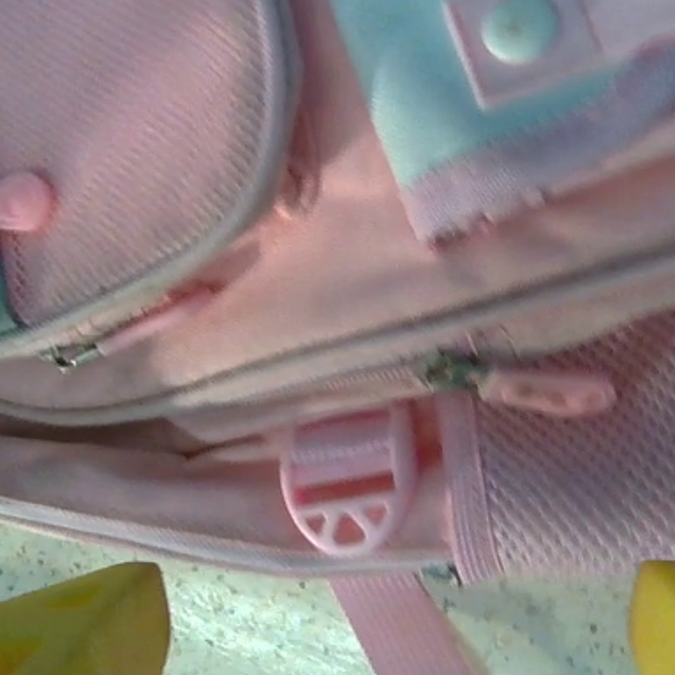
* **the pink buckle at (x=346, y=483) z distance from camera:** 6.4 inches.
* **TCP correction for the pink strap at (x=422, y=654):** 0.3 inches to the right, 4.3 inches down.
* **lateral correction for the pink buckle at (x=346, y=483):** Left.
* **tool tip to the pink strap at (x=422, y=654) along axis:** 3.1 inches.
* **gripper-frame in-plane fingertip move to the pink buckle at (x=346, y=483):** 0.5 inches to the left, 1.2 inches down.
